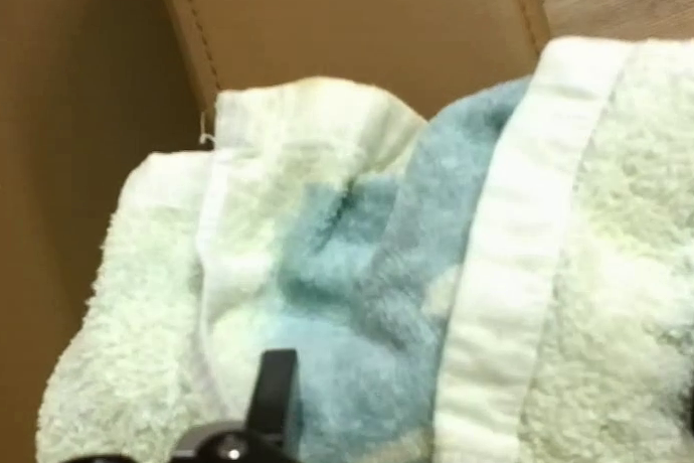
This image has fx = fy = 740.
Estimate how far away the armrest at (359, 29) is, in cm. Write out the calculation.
Actual size ≈ 11.0 cm
Edge pixels: (177, 29), (547, 29)
Size in the image = 547 - 177 = 370 px
Distance from the camera = focal length * actual size / size in the image = 740 * 11.0 / 370 = 22.0 cm
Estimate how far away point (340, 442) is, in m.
0.160
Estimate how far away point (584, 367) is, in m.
0.149
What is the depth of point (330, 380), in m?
0.164
